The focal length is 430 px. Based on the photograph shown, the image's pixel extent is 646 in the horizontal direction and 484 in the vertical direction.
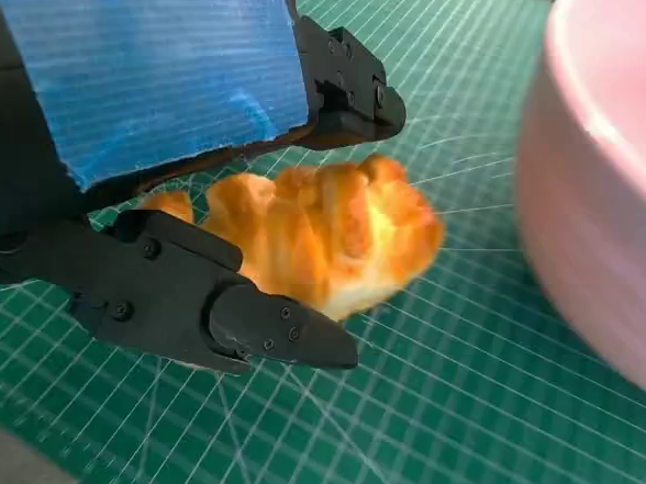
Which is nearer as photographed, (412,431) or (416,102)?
(412,431)

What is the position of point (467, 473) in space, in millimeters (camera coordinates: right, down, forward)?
(49, 78, 143)

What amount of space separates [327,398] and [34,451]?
0.314 feet

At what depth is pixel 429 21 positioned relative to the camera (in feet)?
1.034

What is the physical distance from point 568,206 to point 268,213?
8.8 centimetres

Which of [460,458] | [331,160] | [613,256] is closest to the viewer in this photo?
[613,256]

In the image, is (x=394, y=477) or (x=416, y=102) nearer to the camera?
(x=394, y=477)

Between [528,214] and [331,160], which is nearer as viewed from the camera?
[528,214]

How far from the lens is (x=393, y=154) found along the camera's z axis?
228mm

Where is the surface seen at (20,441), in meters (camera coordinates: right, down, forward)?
(-0.097, 0.064, 0.134)

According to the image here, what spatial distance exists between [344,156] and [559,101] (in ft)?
0.400

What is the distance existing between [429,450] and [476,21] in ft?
1.004

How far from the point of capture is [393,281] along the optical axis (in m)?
0.146

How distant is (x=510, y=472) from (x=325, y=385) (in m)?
0.069

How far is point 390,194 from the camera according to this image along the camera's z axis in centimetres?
15.0

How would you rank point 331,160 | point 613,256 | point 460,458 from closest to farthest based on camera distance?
point 613,256
point 460,458
point 331,160

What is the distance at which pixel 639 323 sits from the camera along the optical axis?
107mm

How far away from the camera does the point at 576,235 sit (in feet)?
0.382

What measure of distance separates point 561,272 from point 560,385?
0.061 meters

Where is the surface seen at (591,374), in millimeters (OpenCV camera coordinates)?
(106, 53, 169)

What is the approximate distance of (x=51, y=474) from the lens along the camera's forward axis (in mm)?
130

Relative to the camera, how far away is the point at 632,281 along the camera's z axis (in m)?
0.104

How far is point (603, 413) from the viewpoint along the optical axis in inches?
6.31
